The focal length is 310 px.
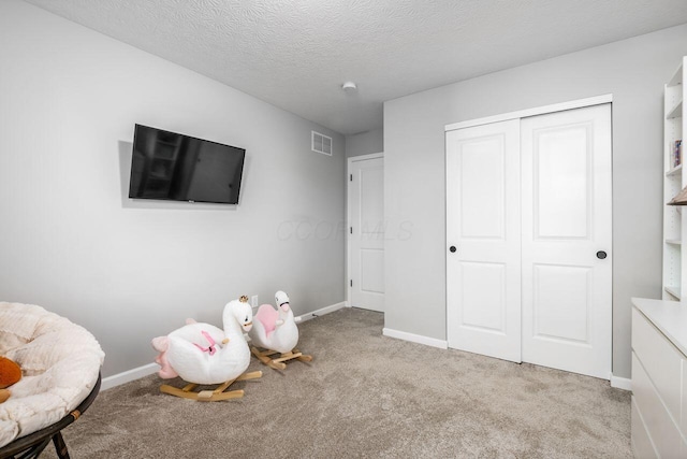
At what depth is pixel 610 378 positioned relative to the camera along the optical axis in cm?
226

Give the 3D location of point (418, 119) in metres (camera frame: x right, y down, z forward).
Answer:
(0.73, -1.07, 3.06)

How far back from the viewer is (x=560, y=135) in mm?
2432

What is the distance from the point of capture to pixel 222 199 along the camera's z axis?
2840mm

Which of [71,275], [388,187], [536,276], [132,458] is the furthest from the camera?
[388,187]

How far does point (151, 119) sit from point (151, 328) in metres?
1.60

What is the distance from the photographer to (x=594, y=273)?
2314 mm

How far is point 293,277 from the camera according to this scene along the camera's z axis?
12.0ft

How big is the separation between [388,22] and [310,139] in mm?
2026

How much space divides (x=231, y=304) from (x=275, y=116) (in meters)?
2.14

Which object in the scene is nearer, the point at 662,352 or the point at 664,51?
the point at 662,352

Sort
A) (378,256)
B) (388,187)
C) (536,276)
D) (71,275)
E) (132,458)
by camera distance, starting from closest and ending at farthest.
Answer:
1. (132,458)
2. (71,275)
3. (536,276)
4. (388,187)
5. (378,256)

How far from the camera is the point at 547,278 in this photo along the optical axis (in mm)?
2496

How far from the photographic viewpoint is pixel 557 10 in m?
1.91

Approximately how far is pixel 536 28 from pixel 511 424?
8.13 ft

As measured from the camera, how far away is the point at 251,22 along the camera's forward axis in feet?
6.60

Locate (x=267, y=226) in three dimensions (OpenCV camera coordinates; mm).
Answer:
(-813, -35, 3371)

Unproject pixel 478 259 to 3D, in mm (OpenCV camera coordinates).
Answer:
(1193, 266, 2779)

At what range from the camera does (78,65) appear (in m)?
2.04

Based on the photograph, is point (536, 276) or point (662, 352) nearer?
point (662, 352)

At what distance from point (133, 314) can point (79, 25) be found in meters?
1.98

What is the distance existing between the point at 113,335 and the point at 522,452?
2619mm

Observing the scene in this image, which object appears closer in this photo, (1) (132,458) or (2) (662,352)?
(2) (662,352)
